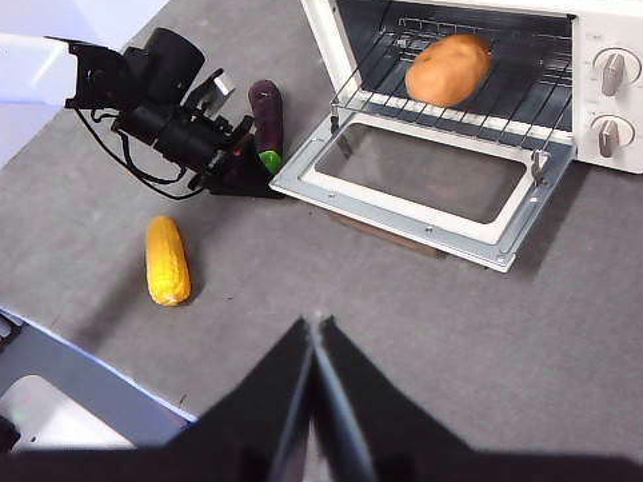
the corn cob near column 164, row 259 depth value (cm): 68.3
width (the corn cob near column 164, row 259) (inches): 1.7
